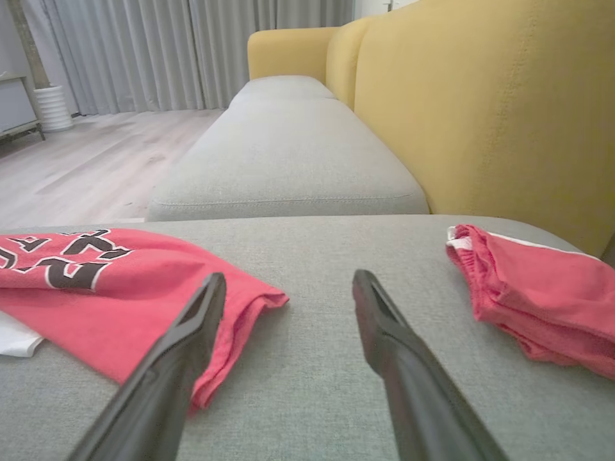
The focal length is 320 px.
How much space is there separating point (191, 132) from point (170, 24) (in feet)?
4.802

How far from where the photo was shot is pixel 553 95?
463 millimetres

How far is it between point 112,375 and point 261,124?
2.872 feet

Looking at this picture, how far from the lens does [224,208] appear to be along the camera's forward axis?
1.887ft

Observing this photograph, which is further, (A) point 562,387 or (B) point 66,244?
(B) point 66,244

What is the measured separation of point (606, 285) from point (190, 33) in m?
3.876

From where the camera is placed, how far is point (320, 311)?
262 mm

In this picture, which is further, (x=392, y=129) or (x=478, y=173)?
(x=392, y=129)

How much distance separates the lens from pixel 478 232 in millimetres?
282

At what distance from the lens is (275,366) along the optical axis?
0.214m

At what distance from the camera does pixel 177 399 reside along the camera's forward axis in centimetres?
6.6

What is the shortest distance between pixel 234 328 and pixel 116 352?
8.6 cm

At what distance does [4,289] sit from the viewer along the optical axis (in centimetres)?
24.1

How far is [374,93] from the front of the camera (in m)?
1.129

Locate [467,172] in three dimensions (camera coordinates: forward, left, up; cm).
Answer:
(56.1, -27.0, 9.7)

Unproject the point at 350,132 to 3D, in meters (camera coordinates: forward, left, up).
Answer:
(0.883, -0.113, 0.262)

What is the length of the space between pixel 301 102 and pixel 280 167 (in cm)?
74.7

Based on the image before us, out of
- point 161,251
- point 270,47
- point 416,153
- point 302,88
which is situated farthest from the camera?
point 270,47

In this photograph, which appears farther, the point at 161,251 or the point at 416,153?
the point at 416,153

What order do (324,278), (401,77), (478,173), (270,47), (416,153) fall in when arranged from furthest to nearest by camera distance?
(270,47) → (401,77) → (416,153) → (478,173) → (324,278)

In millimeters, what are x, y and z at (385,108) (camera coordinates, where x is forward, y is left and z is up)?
(991, -231, 363)

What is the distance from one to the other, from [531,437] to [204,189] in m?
0.567

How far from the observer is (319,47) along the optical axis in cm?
251.7
